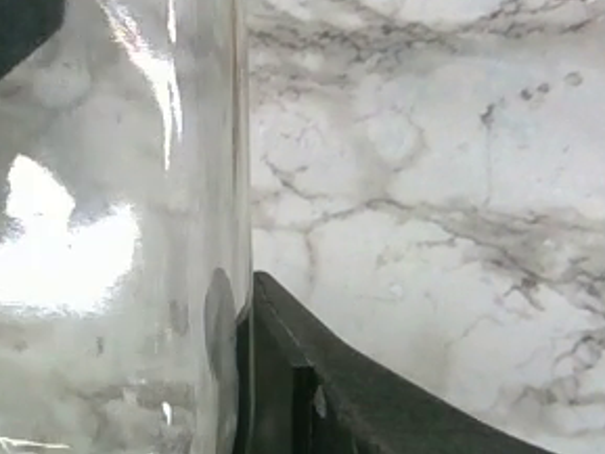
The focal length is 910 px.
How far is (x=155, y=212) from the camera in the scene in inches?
4.96

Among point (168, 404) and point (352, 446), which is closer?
point (352, 446)

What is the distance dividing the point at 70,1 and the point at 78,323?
4.6cm

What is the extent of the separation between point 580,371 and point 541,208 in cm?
6.7

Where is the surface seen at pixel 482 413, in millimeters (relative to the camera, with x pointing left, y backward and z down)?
(-70, -401, 76)

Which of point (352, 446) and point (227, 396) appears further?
point (227, 396)

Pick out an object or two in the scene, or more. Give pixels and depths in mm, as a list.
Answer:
- wine bottle (42, 86): 123 mm

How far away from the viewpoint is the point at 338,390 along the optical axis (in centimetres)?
9.7

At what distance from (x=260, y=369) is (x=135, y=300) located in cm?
2.0

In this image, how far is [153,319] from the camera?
123mm

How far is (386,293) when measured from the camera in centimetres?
41.0

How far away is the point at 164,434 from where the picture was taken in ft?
0.398

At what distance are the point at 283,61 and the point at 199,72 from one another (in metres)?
0.295

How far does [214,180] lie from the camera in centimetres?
13.3

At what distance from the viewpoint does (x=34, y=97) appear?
0.122 m

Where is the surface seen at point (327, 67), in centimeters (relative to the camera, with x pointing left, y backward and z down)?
(-0.9, -42.1, -7.2)

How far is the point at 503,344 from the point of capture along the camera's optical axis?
40.2 centimetres

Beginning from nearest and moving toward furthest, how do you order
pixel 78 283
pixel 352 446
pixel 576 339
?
pixel 352 446 → pixel 78 283 → pixel 576 339
